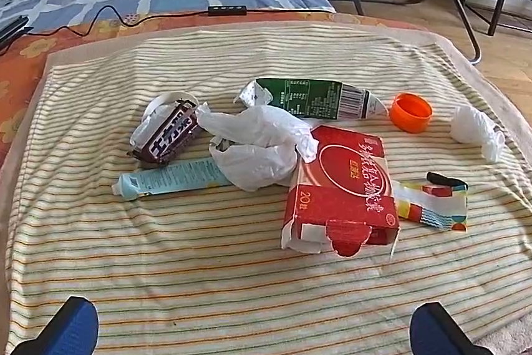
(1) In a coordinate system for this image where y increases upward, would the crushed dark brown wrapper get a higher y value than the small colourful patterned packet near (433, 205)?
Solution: yes
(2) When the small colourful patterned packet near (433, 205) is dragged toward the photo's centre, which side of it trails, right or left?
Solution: right
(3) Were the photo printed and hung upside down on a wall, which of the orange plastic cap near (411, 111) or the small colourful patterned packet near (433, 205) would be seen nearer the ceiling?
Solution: the small colourful patterned packet
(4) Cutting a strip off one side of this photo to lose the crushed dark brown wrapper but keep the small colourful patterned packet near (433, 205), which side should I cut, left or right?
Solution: left
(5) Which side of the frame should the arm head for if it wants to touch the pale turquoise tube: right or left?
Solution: left
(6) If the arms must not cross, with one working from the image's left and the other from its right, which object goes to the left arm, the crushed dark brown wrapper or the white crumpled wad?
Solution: the crushed dark brown wrapper
